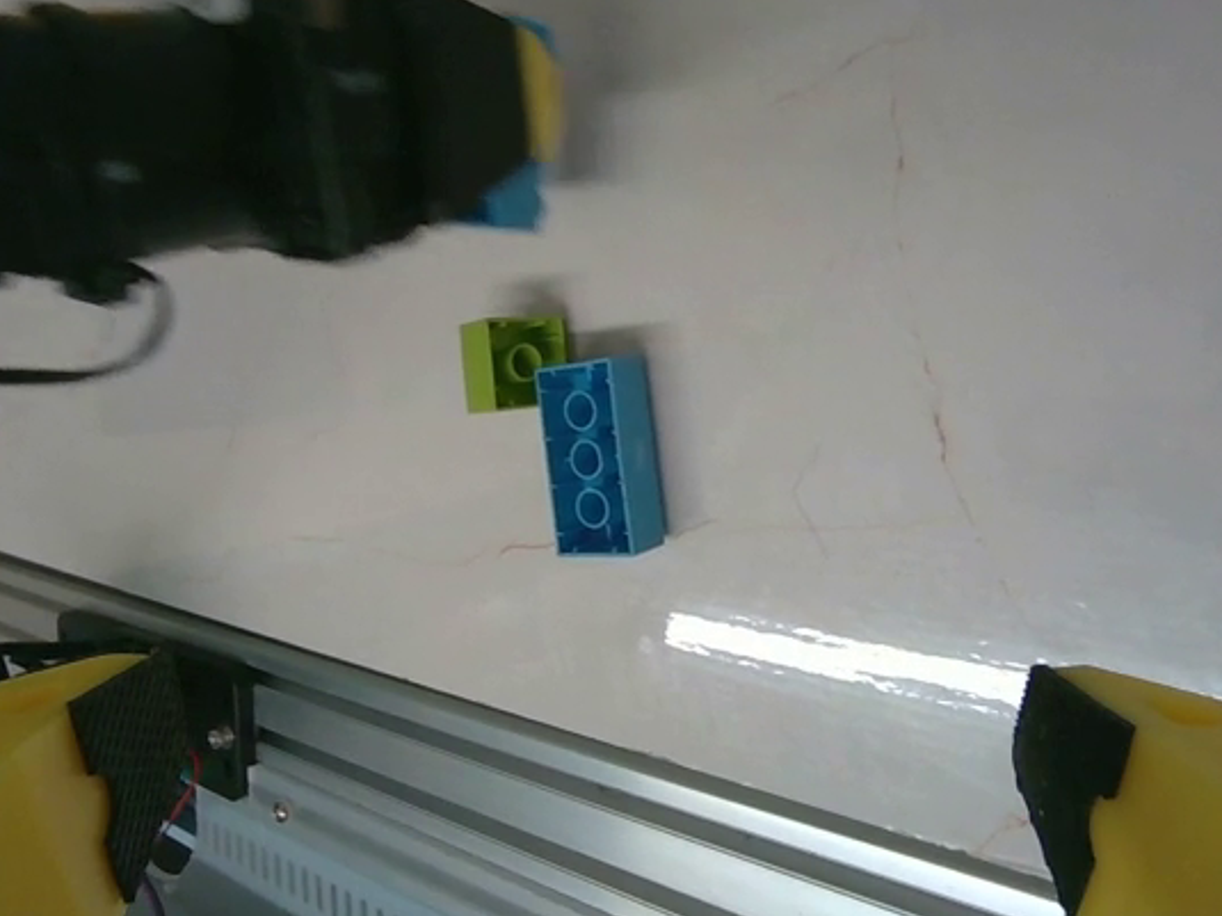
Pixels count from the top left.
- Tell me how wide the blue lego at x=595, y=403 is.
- I'd estimate 0.037 m.
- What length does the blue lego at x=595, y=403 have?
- Maybe 0.064 m.
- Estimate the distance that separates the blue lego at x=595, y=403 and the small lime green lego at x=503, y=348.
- I'd say 0.040 m.
